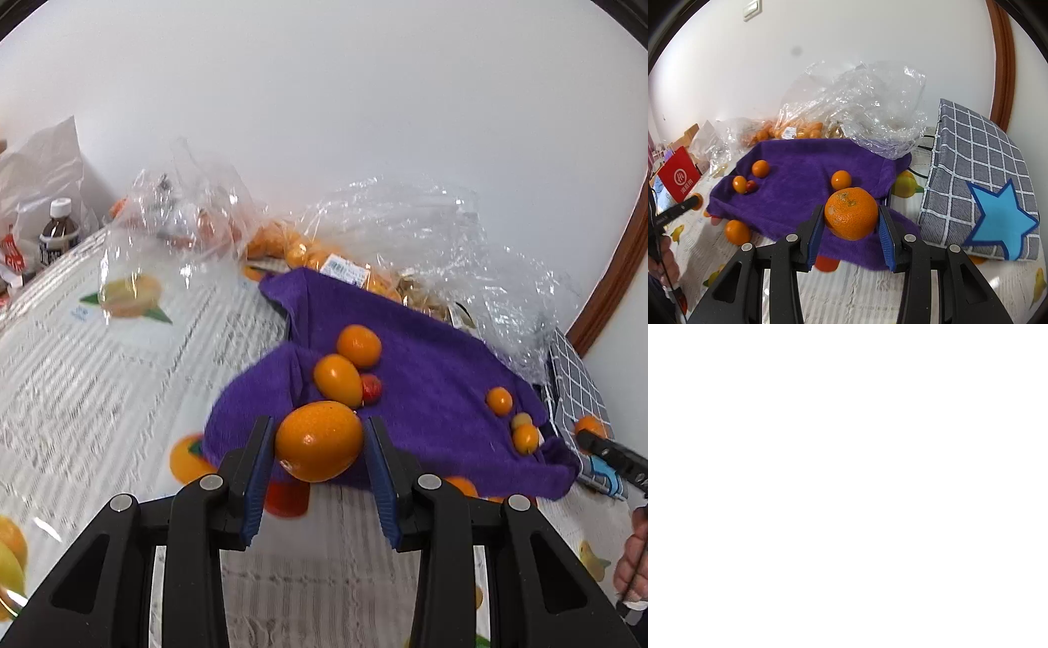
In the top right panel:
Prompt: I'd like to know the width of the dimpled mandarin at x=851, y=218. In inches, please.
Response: 1.5

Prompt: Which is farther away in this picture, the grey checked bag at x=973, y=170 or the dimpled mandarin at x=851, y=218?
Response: grey checked bag

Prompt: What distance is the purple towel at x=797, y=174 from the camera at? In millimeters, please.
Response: 287

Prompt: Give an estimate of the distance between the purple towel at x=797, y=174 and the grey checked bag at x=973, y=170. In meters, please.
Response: 0.325

